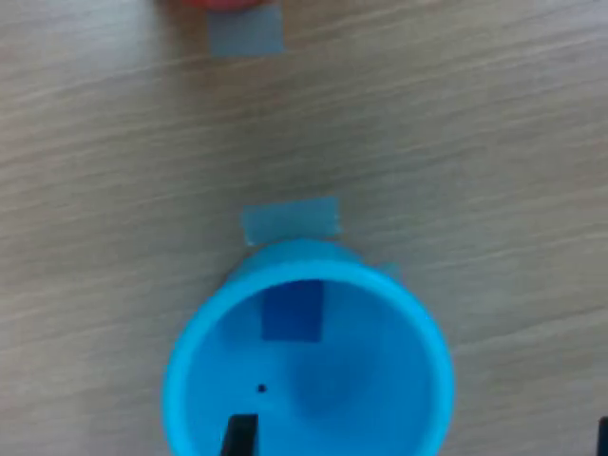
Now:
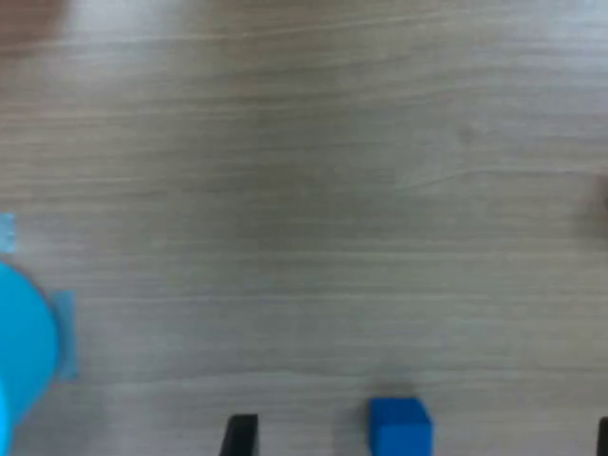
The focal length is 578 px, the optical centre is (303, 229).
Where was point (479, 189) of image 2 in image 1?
out of view
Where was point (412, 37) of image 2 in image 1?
out of view
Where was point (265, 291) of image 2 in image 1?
[586, 231]
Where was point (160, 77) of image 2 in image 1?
[467, 31]
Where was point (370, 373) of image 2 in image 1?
out of view
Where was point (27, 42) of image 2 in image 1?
[337, 21]
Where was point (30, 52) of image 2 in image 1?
[341, 30]
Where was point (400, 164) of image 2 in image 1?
out of view
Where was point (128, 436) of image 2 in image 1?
[463, 399]
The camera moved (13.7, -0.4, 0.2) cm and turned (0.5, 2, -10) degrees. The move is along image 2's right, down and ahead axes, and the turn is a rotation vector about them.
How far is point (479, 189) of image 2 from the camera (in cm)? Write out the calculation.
Match in image 1: out of view, so can't triangulate
Estimated depth ~ 26.9 cm
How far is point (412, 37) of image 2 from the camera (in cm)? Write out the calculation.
Match in image 1: out of view, so can't triangulate
Estimated depth ~ 25.5 cm
